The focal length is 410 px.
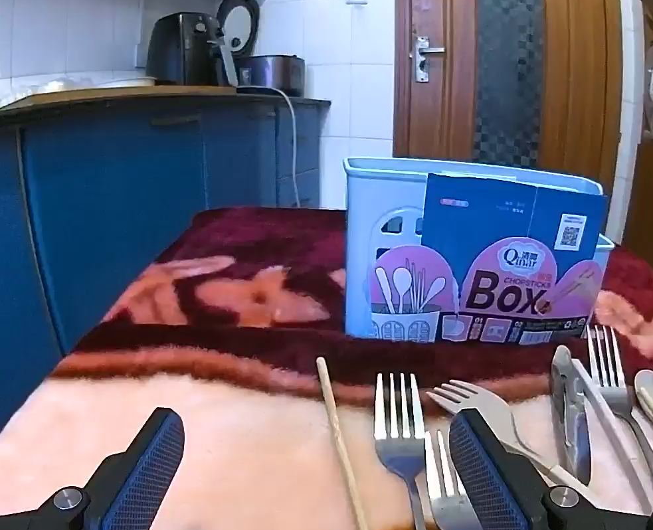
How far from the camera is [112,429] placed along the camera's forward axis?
0.558 feet

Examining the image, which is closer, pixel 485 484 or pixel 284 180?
pixel 485 484

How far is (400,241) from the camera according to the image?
0.234 metres

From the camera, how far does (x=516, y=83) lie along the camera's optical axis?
127.6 centimetres

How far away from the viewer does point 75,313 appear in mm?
611

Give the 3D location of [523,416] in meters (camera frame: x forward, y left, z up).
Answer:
(0.180, -0.101, -0.075)

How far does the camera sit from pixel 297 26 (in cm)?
146.8

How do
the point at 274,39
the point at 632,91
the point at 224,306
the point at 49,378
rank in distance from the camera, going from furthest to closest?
the point at 274,39, the point at 632,91, the point at 224,306, the point at 49,378

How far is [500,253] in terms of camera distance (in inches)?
8.83

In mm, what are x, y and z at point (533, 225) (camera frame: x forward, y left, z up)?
(218, -121, 25)

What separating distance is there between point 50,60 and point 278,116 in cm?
74.0

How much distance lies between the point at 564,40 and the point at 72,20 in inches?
64.43

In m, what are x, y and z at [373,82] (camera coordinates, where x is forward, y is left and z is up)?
(1.464, -0.178, 0.707)

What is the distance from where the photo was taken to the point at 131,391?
19.8 cm

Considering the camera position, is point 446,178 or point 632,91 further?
point 632,91

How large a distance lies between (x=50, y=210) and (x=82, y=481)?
54.7 cm

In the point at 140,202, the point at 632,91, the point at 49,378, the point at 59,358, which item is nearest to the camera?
the point at 49,378

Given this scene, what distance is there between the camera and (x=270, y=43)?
1.525 meters

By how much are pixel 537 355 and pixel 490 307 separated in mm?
46

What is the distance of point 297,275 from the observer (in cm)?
34.5

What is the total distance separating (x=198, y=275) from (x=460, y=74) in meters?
1.349

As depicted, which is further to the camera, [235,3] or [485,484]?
[235,3]

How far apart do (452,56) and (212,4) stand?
103.3 cm
